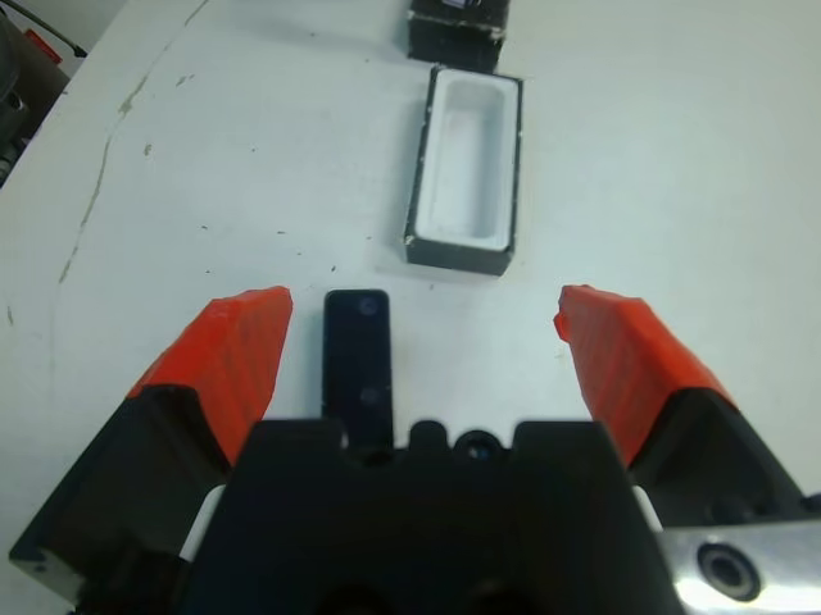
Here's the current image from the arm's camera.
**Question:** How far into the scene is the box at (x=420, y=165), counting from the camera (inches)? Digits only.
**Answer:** 7.1

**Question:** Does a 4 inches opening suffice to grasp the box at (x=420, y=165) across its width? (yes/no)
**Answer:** yes

